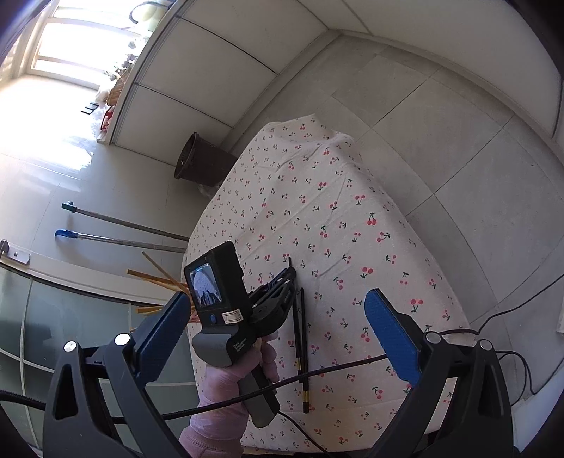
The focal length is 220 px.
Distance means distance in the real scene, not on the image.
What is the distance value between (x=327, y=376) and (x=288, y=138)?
44.6cm

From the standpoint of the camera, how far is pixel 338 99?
2.337 ft

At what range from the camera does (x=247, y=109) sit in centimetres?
106.9

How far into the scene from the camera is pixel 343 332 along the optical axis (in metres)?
0.248

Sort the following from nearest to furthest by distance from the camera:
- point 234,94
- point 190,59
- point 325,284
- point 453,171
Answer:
point 325,284
point 453,171
point 190,59
point 234,94

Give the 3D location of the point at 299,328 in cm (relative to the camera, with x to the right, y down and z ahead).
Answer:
(3.1, 13.9, 29.5)

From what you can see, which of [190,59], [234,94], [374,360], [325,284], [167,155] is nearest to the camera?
[374,360]

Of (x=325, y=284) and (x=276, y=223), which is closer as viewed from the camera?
(x=325, y=284)

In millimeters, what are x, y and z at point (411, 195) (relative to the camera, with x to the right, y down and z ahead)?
(328, -93, 457)

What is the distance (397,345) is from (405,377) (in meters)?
0.015

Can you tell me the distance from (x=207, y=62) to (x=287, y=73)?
43.1 centimetres

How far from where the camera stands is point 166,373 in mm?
475

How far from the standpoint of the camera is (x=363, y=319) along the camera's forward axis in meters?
0.233

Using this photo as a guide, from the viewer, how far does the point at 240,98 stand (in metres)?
1.006

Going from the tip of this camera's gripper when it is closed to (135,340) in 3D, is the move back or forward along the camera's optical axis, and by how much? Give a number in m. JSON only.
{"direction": "back", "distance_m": 0.064}

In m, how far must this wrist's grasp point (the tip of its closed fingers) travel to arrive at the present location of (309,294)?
0.187

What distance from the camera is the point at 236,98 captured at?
99.7cm

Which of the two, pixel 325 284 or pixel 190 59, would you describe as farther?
pixel 190 59

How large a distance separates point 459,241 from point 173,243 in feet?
3.429

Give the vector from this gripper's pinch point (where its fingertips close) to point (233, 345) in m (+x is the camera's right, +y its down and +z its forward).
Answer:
(-0.041, 0.064, 0.044)

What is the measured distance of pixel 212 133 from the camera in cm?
113.3

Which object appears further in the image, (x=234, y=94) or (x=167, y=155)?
(x=167, y=155)

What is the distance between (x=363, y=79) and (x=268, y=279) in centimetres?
79.2

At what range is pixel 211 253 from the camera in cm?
20.8

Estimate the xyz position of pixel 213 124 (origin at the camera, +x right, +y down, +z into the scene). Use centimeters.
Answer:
(-36.5, -61.6, 108.7)

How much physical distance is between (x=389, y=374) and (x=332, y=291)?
0.444 ft

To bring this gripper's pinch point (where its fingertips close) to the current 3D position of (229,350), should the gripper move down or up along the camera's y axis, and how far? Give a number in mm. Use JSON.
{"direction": "down", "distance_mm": 67}
